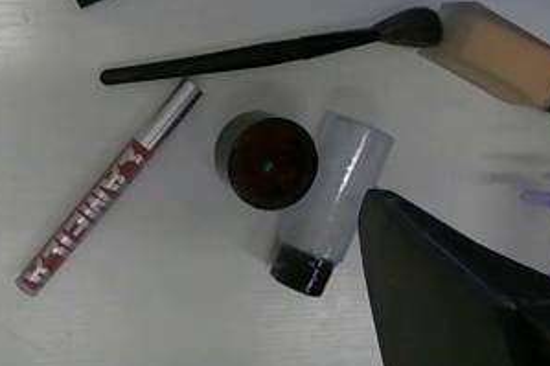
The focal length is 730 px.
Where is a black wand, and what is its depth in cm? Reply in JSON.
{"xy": [249, 54], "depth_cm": 36.2}
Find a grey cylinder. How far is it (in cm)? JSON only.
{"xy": [332, 201], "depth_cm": 35.7}
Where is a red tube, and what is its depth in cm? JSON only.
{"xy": [109, 190], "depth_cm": 35.4}
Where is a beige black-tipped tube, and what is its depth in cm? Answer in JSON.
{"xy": [501, 56], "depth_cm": 36.8}
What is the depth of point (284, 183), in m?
0.352
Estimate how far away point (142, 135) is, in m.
0.355
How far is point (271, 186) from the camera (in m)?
0.350
